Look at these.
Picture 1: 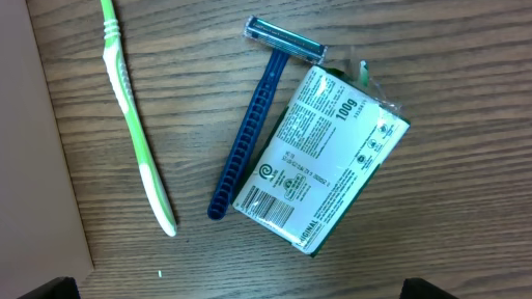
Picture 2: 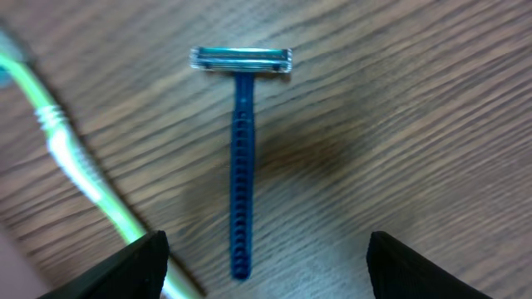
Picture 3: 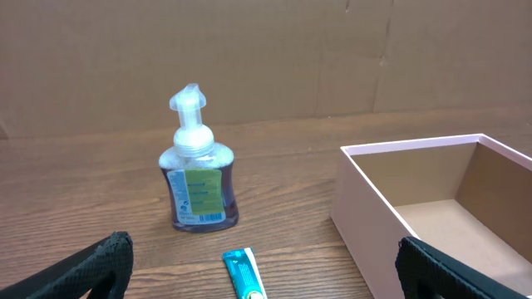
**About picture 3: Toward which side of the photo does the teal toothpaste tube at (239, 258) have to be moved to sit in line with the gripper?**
Right

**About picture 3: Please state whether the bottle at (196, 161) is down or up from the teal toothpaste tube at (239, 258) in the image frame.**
Up

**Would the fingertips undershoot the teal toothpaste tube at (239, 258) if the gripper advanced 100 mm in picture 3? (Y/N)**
Y

